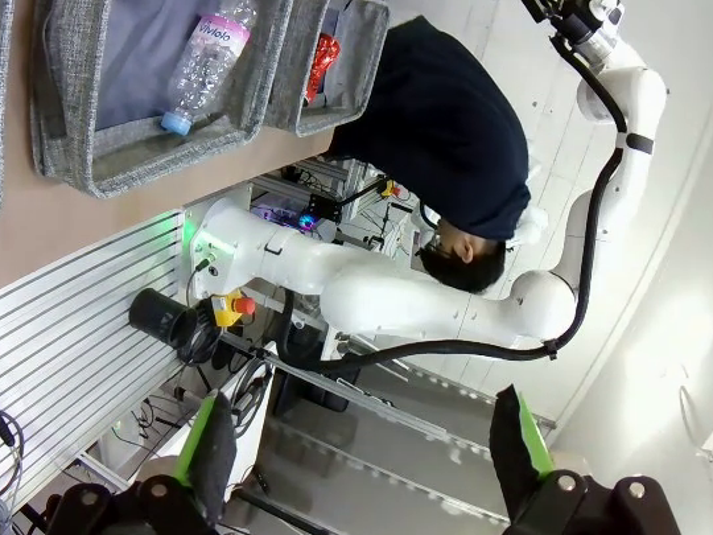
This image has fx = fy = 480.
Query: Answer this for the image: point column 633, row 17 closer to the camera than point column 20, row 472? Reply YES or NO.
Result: NO
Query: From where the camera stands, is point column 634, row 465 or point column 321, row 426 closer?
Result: point column 634, row 465
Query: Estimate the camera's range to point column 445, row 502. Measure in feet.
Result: ~10.9 feet
